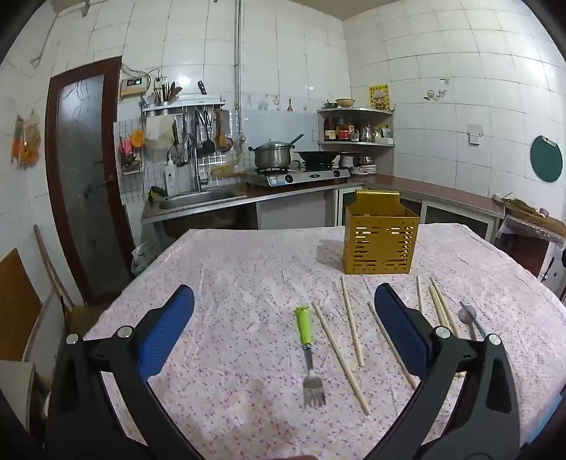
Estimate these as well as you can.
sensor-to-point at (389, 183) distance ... 147 cm
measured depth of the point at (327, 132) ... 193 cm
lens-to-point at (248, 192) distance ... 125 cm
